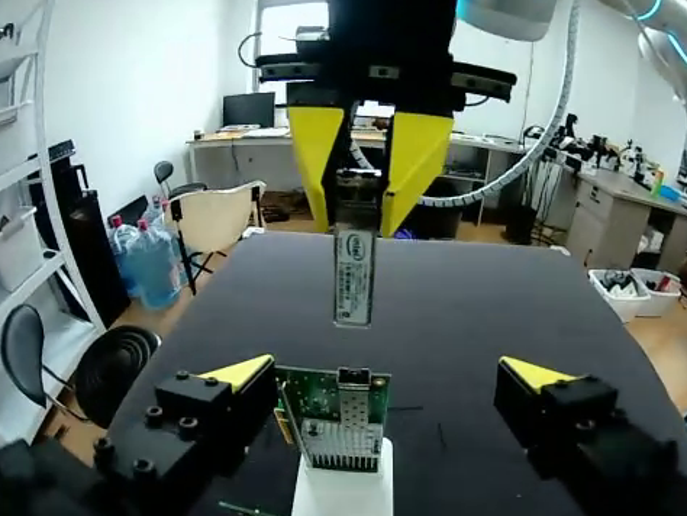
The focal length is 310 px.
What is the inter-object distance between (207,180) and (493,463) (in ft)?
10.189

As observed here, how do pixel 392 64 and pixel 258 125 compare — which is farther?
pixel 258 125

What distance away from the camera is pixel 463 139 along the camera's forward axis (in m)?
2.093

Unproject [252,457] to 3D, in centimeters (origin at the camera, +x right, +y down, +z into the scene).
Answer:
(-8.9, 18.1, 22.8)

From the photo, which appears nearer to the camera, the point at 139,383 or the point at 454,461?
the point at 454,461

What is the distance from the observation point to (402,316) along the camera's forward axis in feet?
1.303

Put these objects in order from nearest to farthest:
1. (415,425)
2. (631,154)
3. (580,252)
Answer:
(415,425)
(580,252)
(631,154)

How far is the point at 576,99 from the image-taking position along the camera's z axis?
195.6 cm

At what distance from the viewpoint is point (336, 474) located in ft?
0.675

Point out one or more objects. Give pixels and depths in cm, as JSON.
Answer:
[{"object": "network card", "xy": [338, 429], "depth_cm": 16.8}]

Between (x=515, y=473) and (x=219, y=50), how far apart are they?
350.9 centimetres

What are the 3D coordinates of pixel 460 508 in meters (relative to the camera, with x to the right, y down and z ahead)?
(0.087, 0.210, 0.175)

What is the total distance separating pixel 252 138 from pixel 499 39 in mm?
2405

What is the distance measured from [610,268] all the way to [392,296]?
1.875m

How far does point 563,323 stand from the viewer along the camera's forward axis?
35.4 cm

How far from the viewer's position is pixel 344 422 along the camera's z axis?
16.1 cm

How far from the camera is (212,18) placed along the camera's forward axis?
208.1cm

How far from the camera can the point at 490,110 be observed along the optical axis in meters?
2.381
